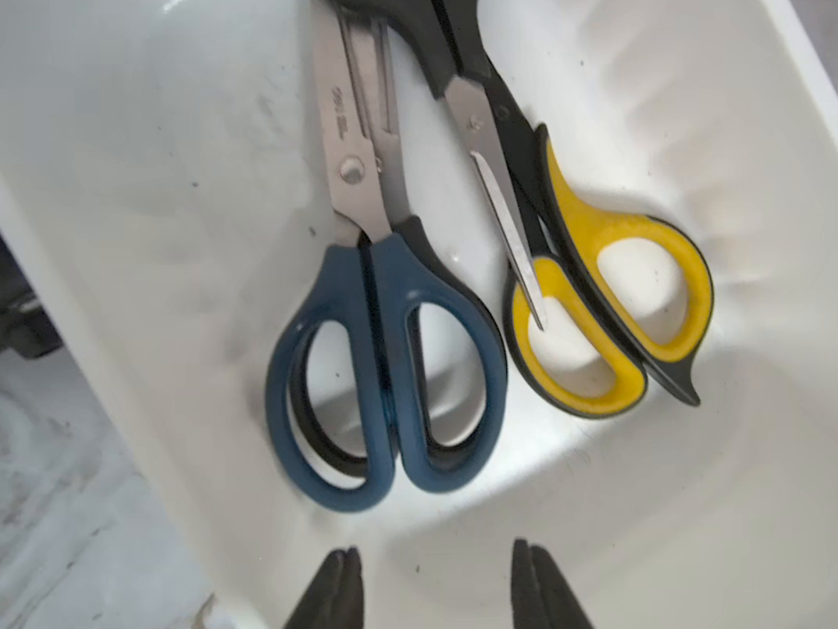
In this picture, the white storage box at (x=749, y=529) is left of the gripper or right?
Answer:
Going by the photo, right.
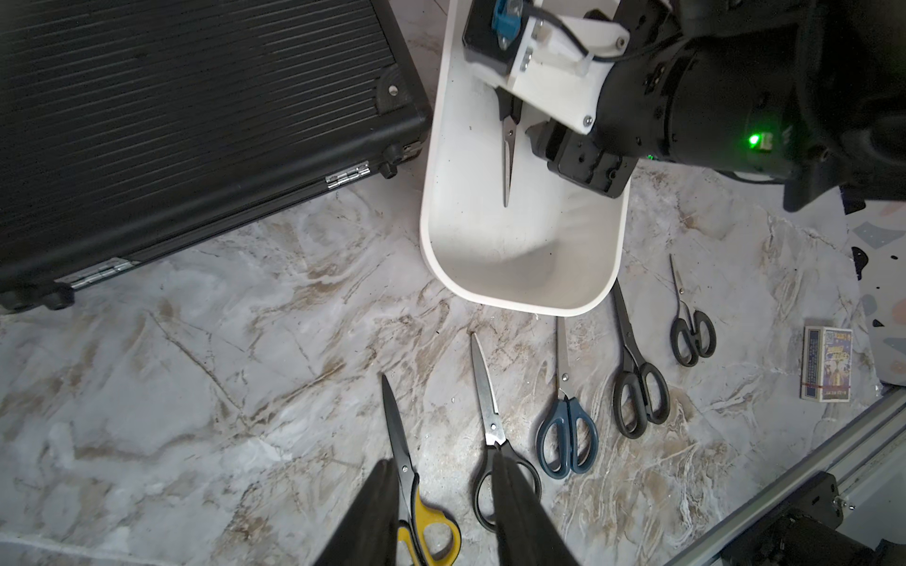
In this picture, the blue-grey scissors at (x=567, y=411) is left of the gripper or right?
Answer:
Going by the photo, right.
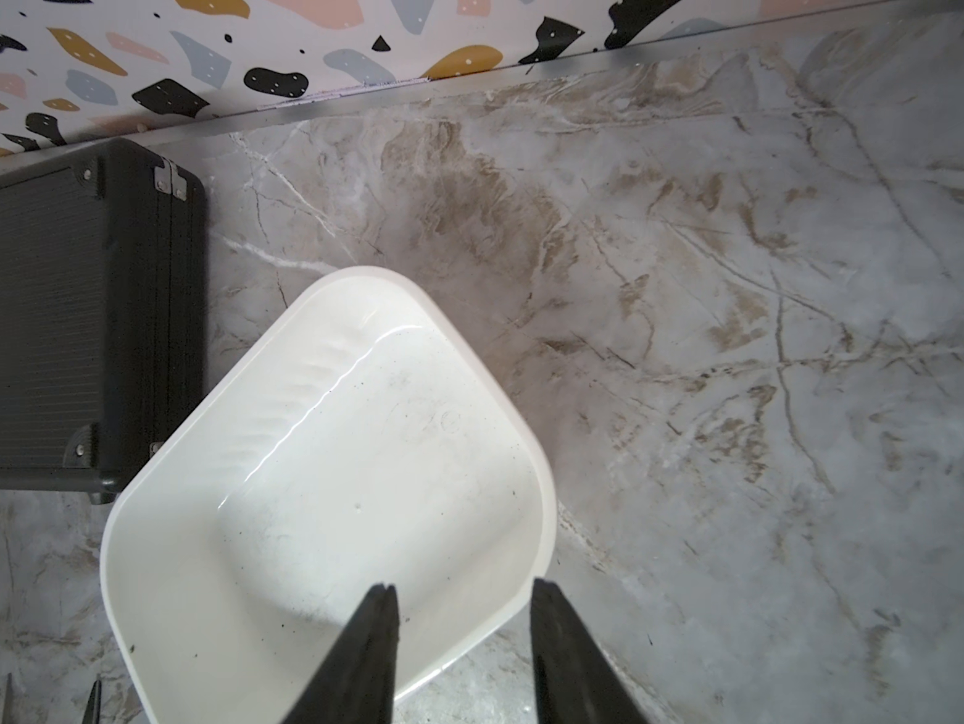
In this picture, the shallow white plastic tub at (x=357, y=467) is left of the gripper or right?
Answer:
Going by the photo, left.
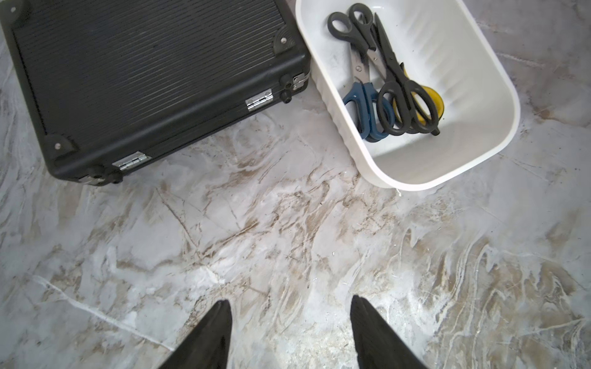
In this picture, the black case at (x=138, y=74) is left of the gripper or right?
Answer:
Going by the photo, left.
